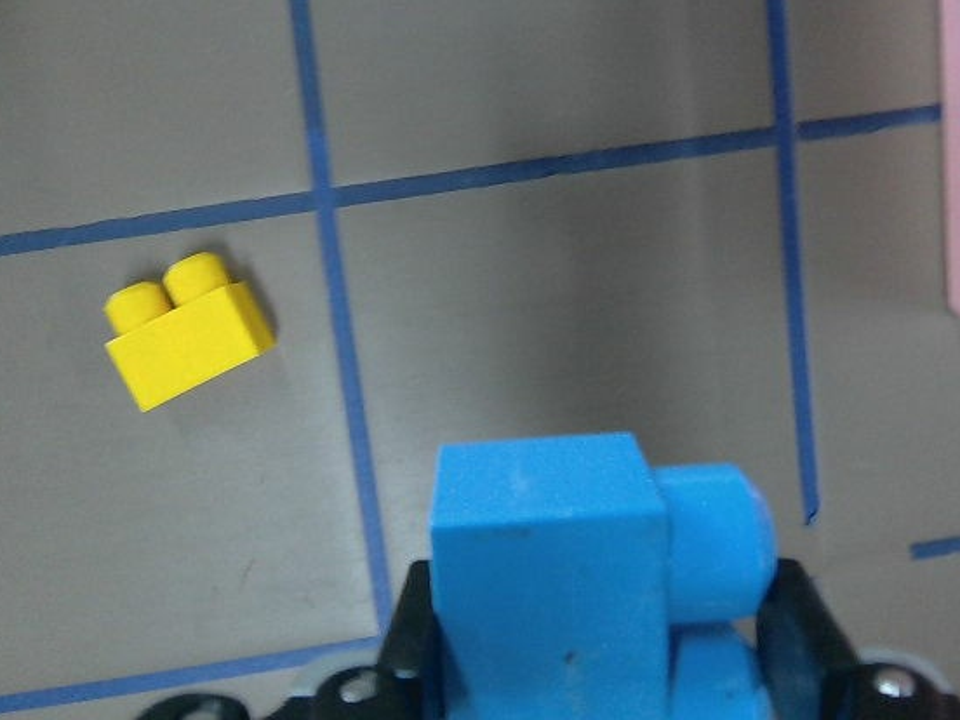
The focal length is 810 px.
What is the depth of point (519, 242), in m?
0.423
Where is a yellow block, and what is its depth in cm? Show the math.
Pixel: (171, 346)
Endpoints: (113, 361), (251, 292)
Span in pixels = √((251 - 113)² + (361 - 292)²) = 154 px
True span ≈ 7.2 cm
Depth = focal length × true span / span in pixels = 810 × 7.2 / 154 = 37.9 cm
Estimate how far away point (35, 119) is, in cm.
39.0
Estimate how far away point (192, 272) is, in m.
0.390
